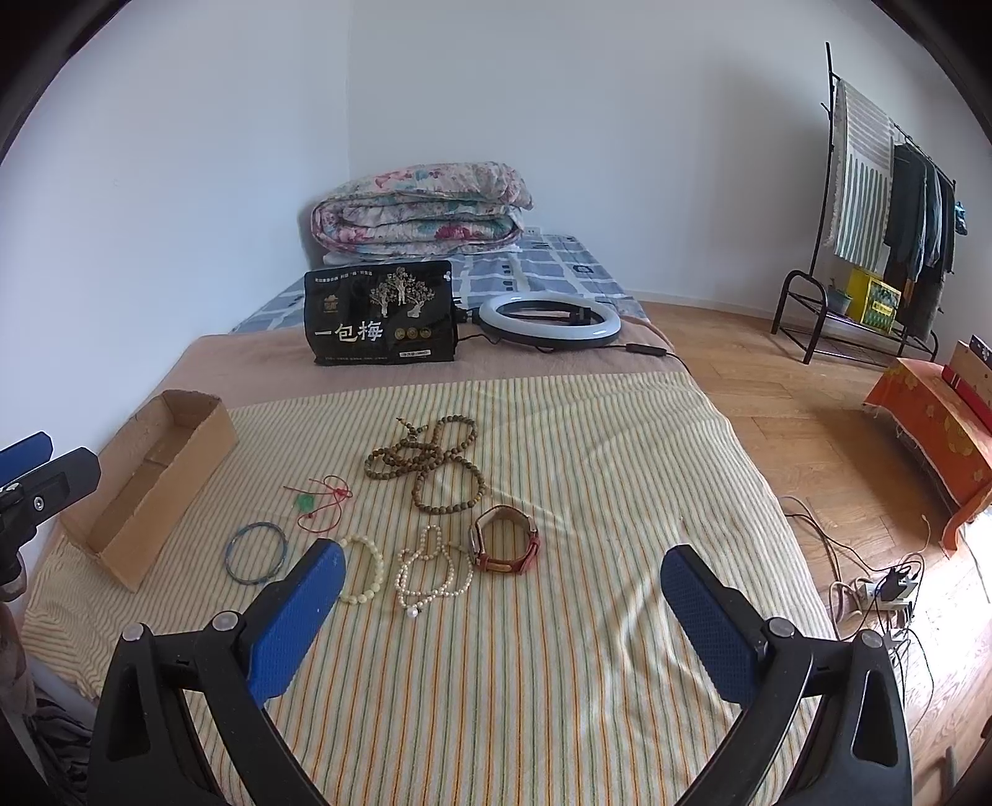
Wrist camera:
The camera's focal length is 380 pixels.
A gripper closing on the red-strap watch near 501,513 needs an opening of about 5 cm.
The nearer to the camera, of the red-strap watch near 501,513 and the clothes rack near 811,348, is the red-strap watch.
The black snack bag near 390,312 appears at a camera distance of 53 cm.
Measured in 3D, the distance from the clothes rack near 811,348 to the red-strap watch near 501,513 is 177 cm.
